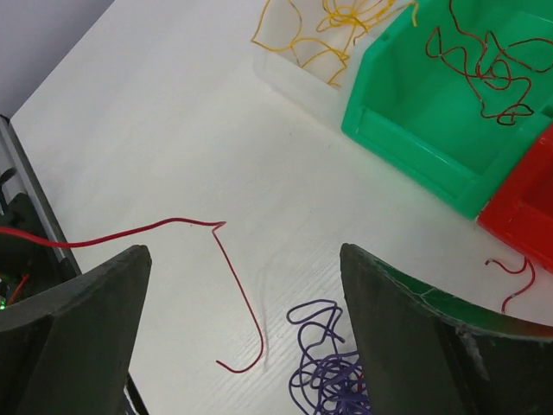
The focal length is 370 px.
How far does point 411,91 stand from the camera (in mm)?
318

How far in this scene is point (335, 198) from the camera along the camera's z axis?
0.324 meters

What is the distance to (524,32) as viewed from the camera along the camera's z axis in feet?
1.013

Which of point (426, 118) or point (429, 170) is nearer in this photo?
point (429, 170)

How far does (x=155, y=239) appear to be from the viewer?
0.382 meters

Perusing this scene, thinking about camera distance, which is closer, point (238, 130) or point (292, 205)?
point (292, 205)

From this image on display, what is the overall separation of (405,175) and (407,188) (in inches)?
0.42

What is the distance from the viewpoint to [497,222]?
23.8 cm

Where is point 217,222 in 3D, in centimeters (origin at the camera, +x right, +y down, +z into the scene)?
(-5.8, 1.5, 36.0)

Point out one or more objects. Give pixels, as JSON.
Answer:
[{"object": "clear bin", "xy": [296, 73]}]

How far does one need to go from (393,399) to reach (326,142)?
27.2cm

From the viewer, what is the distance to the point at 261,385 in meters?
0.292

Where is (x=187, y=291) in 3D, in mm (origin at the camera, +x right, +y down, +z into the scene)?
(-85, 80, 346)

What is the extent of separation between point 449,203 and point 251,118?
0.695 ft

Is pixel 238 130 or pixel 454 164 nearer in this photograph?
pixel 454 164

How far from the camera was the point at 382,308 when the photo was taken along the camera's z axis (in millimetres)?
105

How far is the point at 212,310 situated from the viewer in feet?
1.082

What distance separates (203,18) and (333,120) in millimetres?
277
